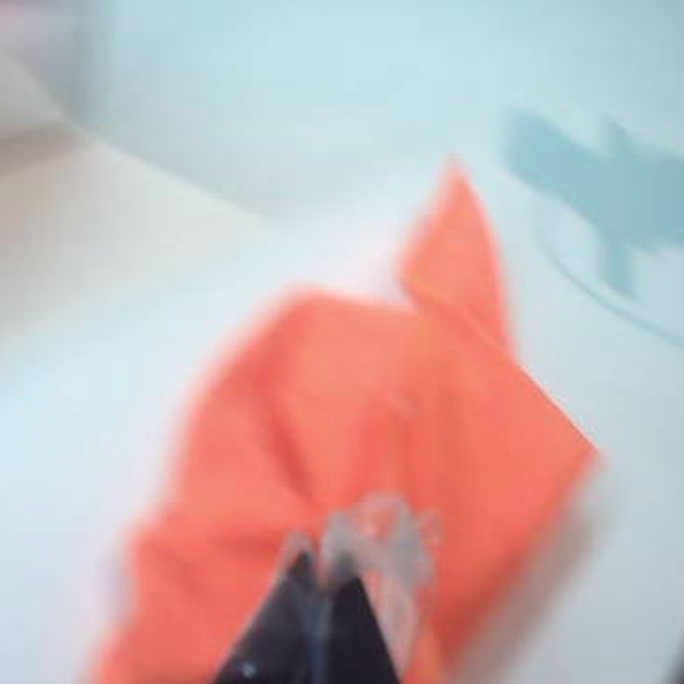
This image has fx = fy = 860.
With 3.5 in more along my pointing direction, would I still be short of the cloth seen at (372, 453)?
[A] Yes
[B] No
A

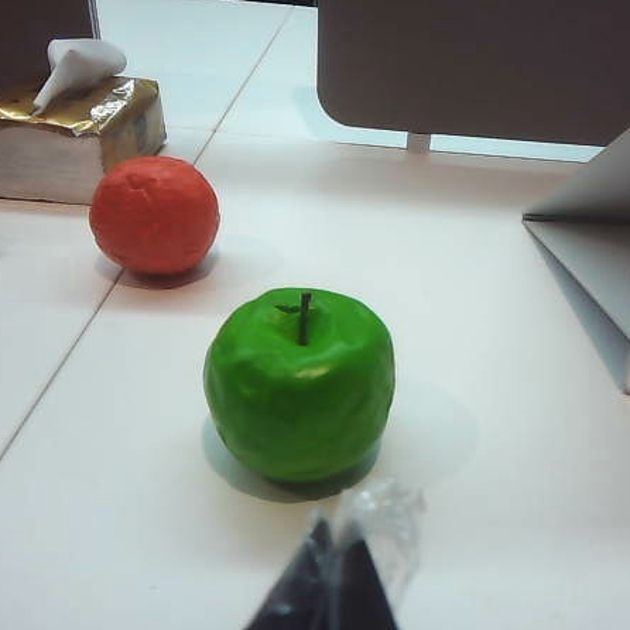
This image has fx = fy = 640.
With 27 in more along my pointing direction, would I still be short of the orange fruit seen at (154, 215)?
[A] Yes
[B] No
B

